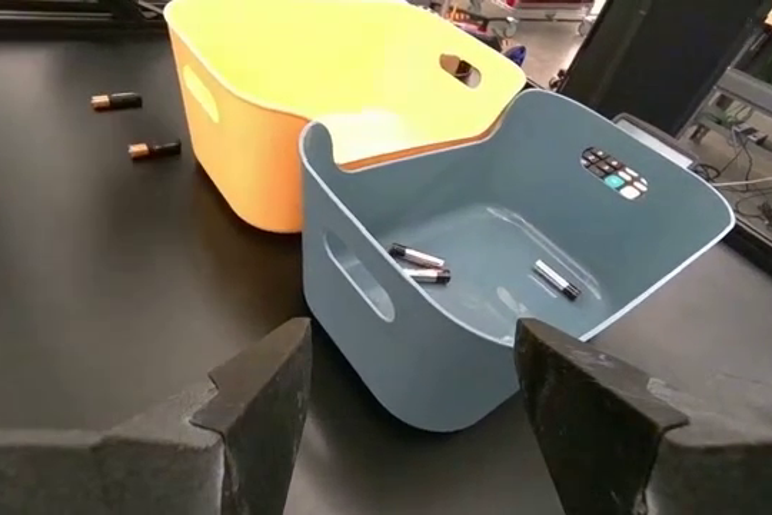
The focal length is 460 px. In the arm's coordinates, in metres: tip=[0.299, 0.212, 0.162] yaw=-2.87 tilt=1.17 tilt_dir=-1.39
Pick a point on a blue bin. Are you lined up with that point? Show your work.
Blue bin: pixel (496, 202)
Going straight down, the gripper lands: below the picture
Error right in the picture ≈ 0.147 m
Error up in the picture ≈ 0.291 m
Picture right, in the arm's axes = (cos(yaw), sin(yaw)) = (cos(-2.87), sin(-2.87)) = (-0.963, -0.268)
Picture up, in the arm's axes = (-sin(yaw), cos(yaw)) = (0.268, -0.963)
Move = error right × picture right + error up × picture up = 0.147 × (-0.963, -0.268) + 0.291 × (0.268, -0.963) = (-0.064, -0.320) m
Target = tip + move = (0.299, 0.212) + (-0.064, -0.320) = (0.235, -0.108) m
Distance to move = √((-0.064)² + (-0.320)²) = 0.326 m
Lined up (within 0.02 m)? 0.326 ≥ 0.02, so no
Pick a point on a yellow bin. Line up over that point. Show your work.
Yellow bin: pixel (286, 62)
Going straight down, the gripper lands: below the picture
Error right in the picture ≈ -0.071 m
Error up in the picture ≈ 0.399 m
Picture right, in the arm's axes = (cos(yaw), sin(yaw)) = (cos(-2.87), sin(-2.87)) = (-0.963, -0.268)
Picture up, in the arm's axes = (-sin(yaw), cos(yaw)) = (0.268, -0.963)
Move = error right × picture right + error up × picture up = -0.071 × (-0.963, -0.268) + 0.399 × (0.268, -0.963) = (0.175, -0.365) m
Target = tip + move = (0.299, 0.212) + (0.175, -0.365) = (0.474, -0.153) m
Distance to move = √(0.175² + (-0.365)²) = 0.405 m
Lined up before the move (within 0.02 m)? 0.405 ≥ 0.02, so no
